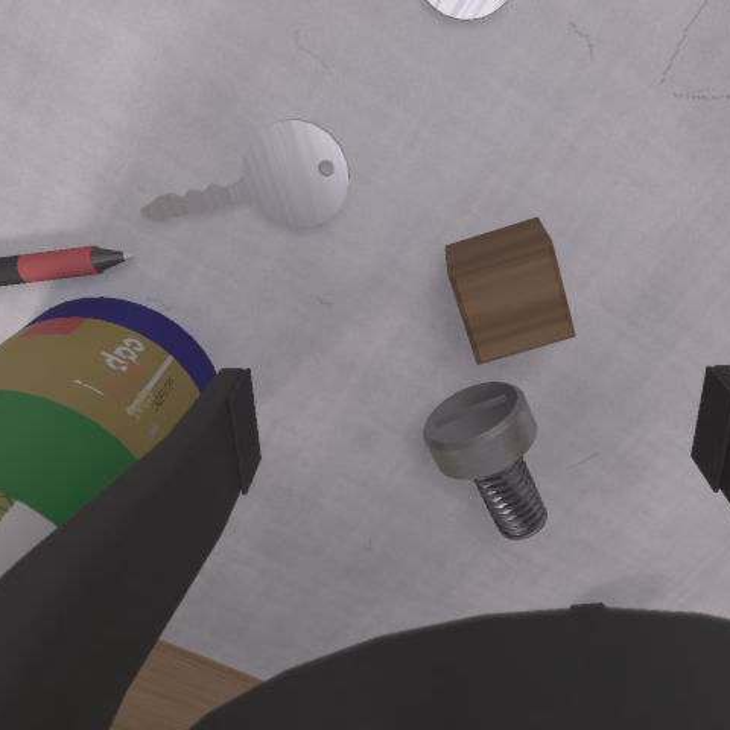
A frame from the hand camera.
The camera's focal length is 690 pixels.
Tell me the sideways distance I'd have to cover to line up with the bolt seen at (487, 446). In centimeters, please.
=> 0.5 centimeters right
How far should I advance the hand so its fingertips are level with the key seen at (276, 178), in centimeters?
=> about 4.7 centimeters
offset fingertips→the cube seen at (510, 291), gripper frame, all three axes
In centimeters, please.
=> 0.9 centimeters right, 1.9 centimeters up, 2.5 centimeters forward
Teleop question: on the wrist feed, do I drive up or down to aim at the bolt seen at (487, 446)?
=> down
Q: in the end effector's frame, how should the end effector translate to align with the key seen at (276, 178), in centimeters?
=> 4.9 centimeters left, 4.2 centimeters up
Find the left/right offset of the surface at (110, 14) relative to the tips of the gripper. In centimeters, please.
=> 8.4 centimeters left
